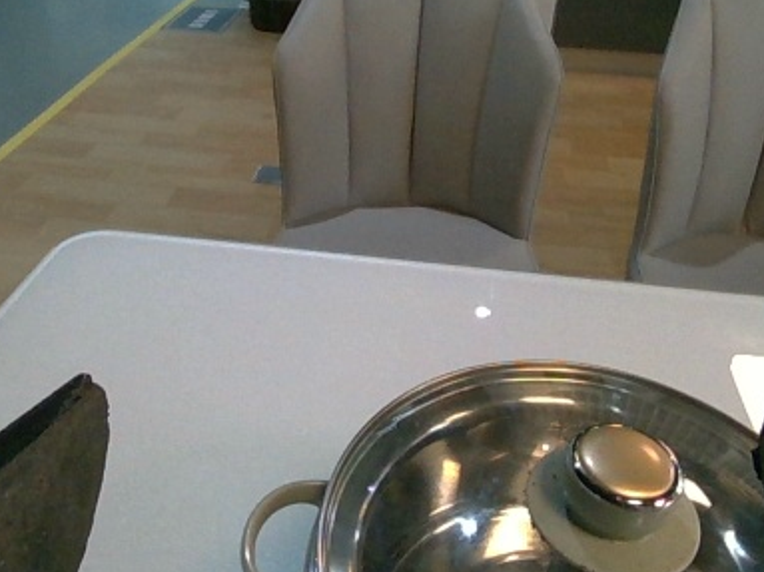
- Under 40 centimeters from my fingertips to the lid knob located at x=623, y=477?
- yes
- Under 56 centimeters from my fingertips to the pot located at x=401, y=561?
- yes
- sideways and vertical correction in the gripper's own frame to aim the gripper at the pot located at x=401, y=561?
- right 1.4 centimeters and down 27.5 centimeters
